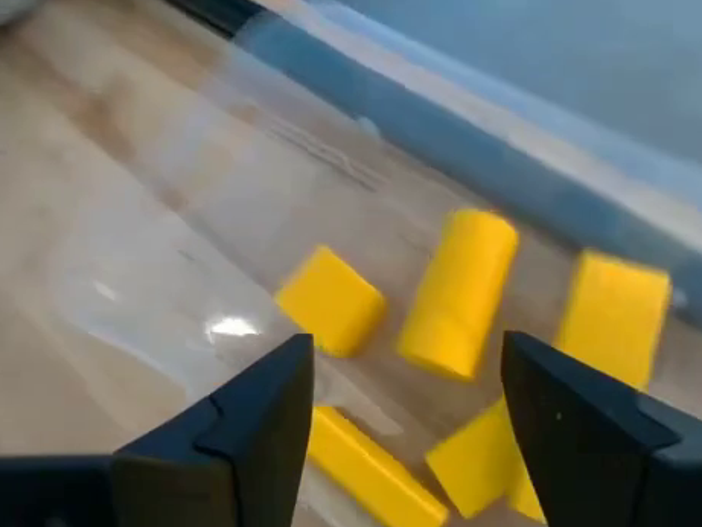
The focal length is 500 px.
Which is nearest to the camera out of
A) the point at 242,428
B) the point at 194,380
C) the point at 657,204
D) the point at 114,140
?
the point at 242,428

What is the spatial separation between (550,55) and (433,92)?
0.07 m

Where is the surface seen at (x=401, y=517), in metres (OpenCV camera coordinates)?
(0.017, 0.083, 0.161)

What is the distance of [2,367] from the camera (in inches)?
9.99

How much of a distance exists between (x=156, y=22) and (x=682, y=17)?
29.7 cm

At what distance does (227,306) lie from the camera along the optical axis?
238 mm

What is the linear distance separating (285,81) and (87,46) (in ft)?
0.47

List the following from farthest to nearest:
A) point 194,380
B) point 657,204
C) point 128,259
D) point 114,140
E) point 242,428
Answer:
1. point 114,140
2. point 128,259
3. point 194,380
4. point 657,204
5. point 242,428

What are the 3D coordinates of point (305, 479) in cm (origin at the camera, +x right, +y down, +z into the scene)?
(-1.9, 8.9, 20.4)

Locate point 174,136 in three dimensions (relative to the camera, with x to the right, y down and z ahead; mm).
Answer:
(-99, -71, 281)

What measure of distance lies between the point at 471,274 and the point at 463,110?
0.08 metres

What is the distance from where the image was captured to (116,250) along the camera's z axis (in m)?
0.26

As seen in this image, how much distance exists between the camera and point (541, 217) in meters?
0.22

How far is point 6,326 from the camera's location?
0.859 feet

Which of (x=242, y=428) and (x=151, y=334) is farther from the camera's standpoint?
(x=151, y=334)

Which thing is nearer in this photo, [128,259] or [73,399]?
[73,399]

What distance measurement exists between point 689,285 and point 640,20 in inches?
5.41

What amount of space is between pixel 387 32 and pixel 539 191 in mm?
119

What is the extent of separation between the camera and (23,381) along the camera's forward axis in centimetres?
24.9

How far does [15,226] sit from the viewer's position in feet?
0.93

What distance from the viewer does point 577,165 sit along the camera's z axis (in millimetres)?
206

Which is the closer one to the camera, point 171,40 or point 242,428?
point 242,428

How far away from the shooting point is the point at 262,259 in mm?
242
